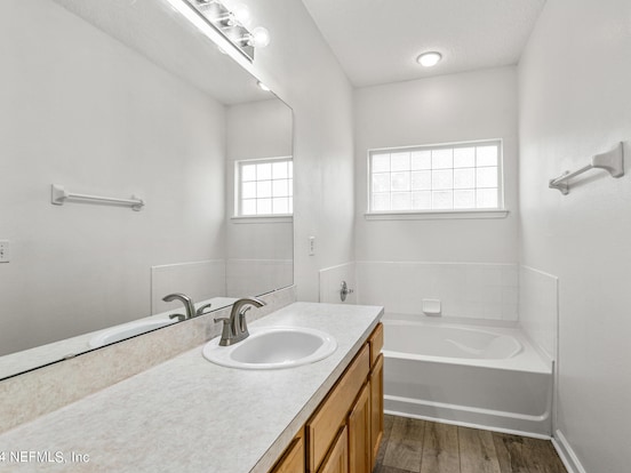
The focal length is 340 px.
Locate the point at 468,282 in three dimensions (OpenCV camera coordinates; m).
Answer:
(1.37, 0.41, 2.96)

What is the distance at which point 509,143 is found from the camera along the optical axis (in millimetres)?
2868

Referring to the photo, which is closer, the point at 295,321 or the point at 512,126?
the point at 295,321

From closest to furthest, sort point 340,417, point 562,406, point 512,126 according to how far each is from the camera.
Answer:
point 340,417 → point 562,406 → point 512,126

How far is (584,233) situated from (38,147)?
205 cm

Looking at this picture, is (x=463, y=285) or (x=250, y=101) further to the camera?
(x=463, y=285)

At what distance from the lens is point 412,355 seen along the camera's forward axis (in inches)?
91.2

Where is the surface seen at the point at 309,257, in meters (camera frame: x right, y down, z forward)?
(-0.04, 0.14, 2.22)

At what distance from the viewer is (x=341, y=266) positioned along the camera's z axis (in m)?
2.85

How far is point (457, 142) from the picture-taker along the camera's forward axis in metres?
3.01

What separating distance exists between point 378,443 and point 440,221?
1991mm

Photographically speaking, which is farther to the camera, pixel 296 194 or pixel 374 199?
pixel 374 199

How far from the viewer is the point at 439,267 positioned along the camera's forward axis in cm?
304

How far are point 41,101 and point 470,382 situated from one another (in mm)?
2463

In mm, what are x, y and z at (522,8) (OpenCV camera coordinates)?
(1356, -1488, 2136)

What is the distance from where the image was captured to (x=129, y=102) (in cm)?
100

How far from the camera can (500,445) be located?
195cm

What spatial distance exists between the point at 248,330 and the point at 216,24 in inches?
48.7

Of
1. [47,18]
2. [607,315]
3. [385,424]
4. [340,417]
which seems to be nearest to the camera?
[47,18]

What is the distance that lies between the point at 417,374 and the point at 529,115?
2058 millimetres

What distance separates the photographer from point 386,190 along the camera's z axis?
3.32 meters

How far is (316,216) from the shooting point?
2325mm

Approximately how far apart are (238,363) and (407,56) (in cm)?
272
